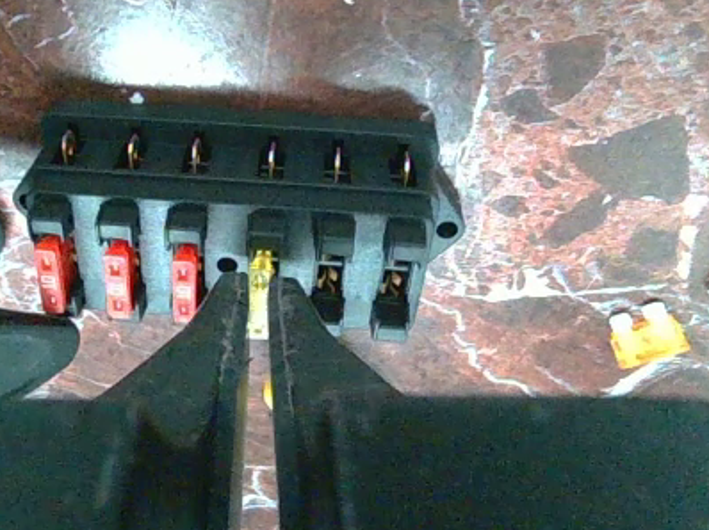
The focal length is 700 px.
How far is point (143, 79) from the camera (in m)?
0.163
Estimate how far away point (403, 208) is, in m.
0.150
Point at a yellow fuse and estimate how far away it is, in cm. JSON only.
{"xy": [647, 340], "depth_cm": 19.5}
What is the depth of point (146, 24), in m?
0.156
